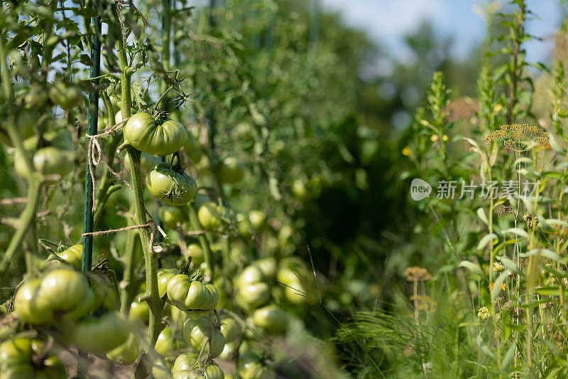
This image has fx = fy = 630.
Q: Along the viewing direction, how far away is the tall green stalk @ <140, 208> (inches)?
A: 31.3 in or so.
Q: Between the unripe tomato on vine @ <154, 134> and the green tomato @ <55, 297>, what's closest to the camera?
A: the green tomato
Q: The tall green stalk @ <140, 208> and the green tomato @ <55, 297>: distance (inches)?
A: Around 7.8 in.
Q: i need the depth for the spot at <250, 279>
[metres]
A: Estimated at 1.159 m.
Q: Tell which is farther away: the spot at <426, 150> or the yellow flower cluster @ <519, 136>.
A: The spot at <426, 150>, by depth.
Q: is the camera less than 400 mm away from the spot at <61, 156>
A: nope
